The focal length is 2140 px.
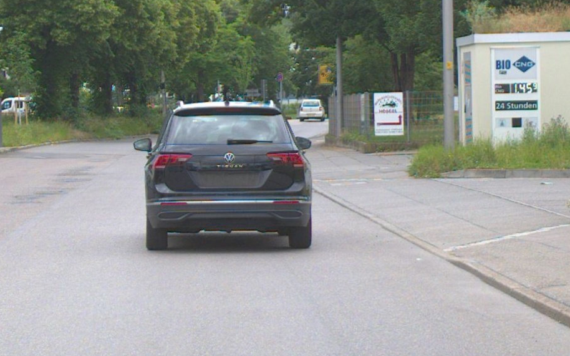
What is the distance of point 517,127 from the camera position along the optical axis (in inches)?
1750

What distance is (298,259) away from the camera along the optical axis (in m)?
21.5

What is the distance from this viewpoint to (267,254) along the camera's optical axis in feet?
73.9

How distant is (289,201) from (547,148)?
20473mm

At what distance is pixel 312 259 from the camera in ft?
70.7

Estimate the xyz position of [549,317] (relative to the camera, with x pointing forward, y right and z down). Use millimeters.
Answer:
(15213, 1865, 977)

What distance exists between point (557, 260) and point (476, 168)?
73.7 feet

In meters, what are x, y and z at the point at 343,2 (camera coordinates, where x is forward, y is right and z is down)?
(73.87, 2.01, -6.00)

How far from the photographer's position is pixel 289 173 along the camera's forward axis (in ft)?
72.6

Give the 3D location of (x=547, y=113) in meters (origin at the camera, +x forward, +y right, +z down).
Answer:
(44.42, 5.41, -1.31)

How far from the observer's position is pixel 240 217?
2204cm

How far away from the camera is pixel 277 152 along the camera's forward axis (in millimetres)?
22155

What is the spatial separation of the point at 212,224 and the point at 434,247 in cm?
268

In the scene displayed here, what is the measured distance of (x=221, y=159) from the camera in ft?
72.3

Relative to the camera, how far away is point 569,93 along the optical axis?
152 ft
